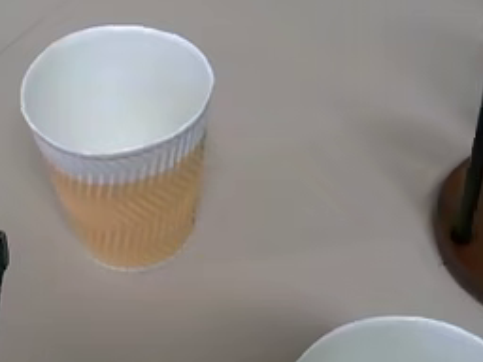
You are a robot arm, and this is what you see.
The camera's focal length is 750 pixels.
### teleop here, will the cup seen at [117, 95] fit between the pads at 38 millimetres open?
no

